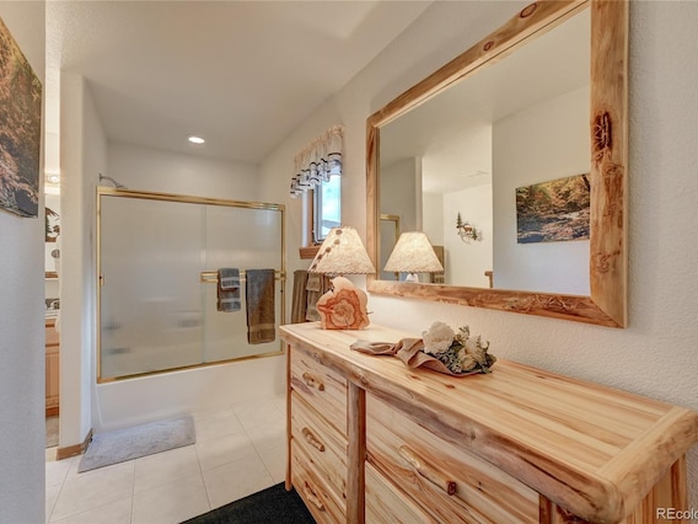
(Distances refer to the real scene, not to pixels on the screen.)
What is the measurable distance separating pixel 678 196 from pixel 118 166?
3838 millimetres

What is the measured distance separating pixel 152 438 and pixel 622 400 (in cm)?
250

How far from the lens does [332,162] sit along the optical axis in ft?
6.22

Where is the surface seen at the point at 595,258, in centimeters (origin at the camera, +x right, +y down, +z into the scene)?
(66, -1, 83)

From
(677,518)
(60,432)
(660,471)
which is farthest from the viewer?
(60,432)

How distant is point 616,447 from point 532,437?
0.13 metres

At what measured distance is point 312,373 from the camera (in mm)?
1218

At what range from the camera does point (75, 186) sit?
71.5 inches

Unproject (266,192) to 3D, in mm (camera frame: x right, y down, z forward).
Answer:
(-960, -795, 3420)

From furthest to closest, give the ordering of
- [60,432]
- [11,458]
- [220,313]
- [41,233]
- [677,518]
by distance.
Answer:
[220,313], [60,432], [41,233], [11,458], [677,518]

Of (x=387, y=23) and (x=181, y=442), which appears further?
(x=181, y=442)

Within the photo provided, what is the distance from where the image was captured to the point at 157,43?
1578 millimetres

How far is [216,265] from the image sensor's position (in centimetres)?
261

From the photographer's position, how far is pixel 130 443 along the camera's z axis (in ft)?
6.34

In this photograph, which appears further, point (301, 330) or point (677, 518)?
point (301, 330)

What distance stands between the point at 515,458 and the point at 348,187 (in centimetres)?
158

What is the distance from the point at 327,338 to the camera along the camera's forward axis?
1257 mm

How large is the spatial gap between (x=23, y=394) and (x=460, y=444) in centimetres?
138

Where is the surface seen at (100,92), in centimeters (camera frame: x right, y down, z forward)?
(-170, -115, 201)

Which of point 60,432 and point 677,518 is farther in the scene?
point 60,432

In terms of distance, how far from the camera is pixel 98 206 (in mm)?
2112

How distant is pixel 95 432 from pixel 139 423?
25cm

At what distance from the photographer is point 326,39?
61.9 inches
